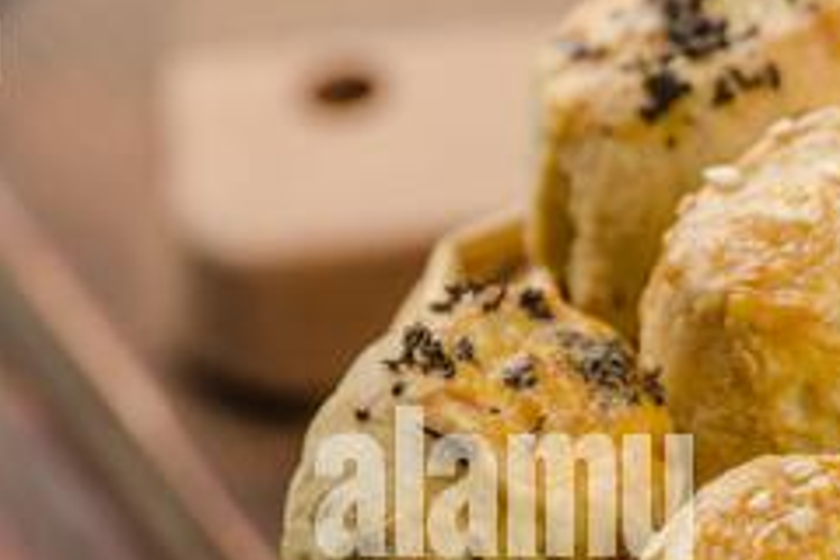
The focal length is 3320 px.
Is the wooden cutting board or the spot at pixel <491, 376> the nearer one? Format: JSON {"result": "spot at pixel <491, 376>"}
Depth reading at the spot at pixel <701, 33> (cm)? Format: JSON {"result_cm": 37.6}
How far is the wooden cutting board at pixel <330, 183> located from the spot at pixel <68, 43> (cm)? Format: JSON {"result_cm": 9.5}
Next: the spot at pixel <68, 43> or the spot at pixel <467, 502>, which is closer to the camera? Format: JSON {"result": "spot at pixel <467, 502>"}
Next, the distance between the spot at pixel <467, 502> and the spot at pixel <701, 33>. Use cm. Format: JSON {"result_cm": 6.6}
